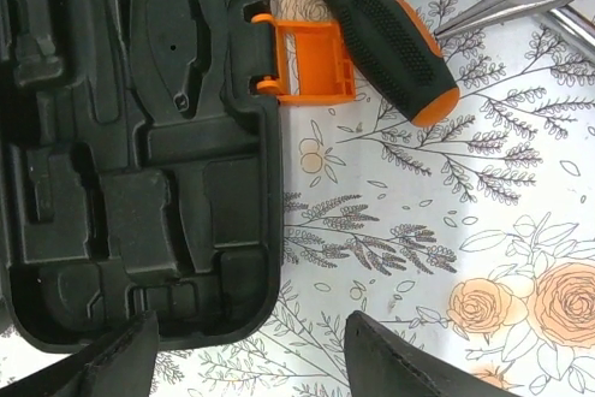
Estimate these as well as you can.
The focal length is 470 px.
> The orange plastic latch at pixel (323, 61) closer than 20 cm to the fingertips?
yes
> distance gripper fingertips→the black-and-orange-handled screwdriver (cm)? Digits only.
12.6
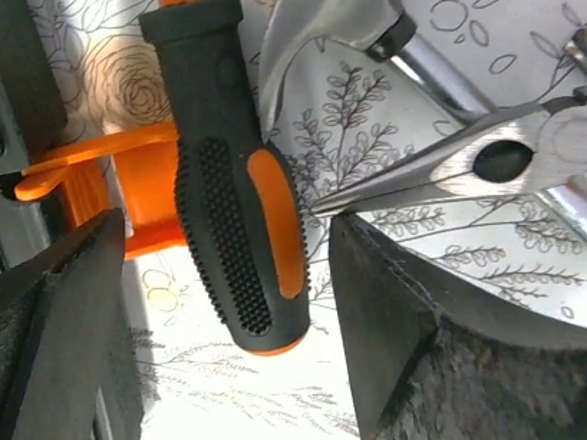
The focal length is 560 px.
> The screwdriver closer than 3 cm to the fingertips?
yes
